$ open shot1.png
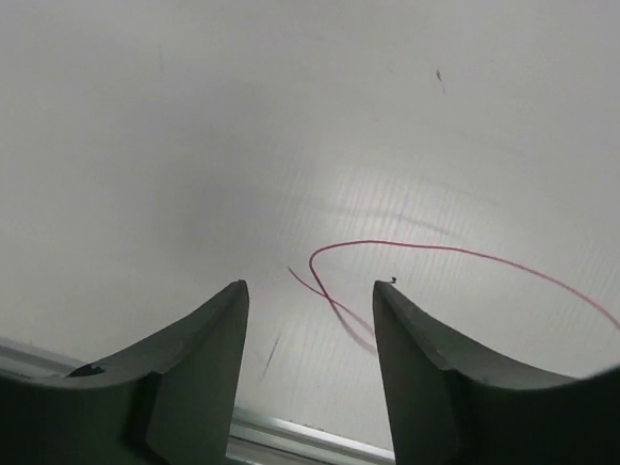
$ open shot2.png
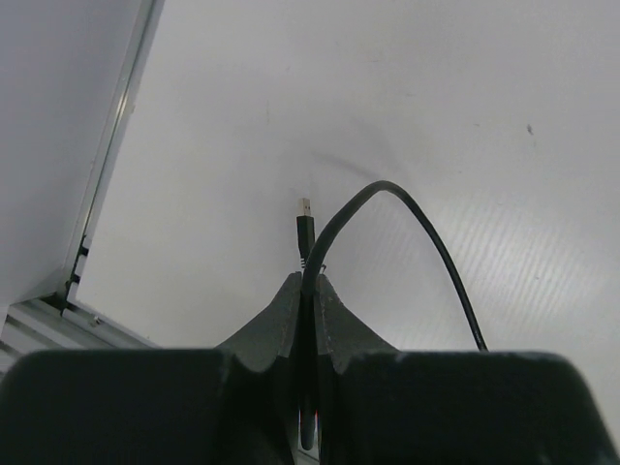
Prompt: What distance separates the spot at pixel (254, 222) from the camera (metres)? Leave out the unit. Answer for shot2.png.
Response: 0.300

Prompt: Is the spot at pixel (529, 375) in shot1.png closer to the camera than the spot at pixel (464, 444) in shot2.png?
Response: Nope

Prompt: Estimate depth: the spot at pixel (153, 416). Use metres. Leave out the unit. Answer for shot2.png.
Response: 0.031

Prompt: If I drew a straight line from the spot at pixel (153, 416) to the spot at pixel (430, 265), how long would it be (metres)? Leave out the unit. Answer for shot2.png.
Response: 0.260

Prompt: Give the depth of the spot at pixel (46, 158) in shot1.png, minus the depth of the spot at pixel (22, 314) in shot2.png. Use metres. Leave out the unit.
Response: -0.081

